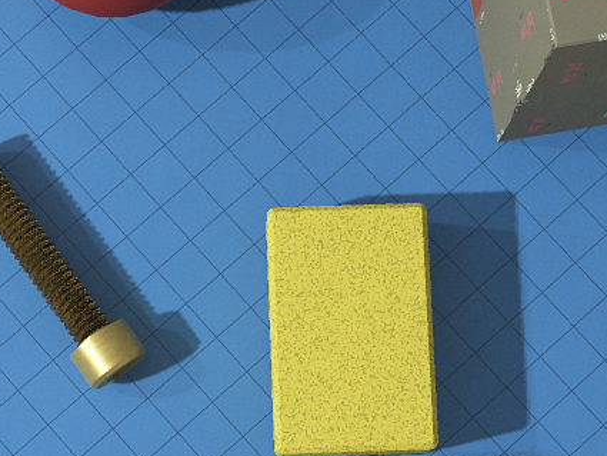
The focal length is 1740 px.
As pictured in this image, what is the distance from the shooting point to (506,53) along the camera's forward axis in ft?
2.064

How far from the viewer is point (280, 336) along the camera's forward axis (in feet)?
2.045

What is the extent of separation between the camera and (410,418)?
24.38 inches

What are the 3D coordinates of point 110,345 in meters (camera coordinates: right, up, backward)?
(-0.070, -0.043, -0.630)

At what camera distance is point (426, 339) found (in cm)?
62.5

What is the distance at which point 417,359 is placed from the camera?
62.3cm

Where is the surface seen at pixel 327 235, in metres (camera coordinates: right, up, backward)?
(0.009, -0.003, -0.631)

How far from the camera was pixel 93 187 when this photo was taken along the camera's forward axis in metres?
0.666

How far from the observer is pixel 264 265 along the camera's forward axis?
662 mm

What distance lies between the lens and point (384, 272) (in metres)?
0.629

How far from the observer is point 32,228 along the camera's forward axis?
2.118ft
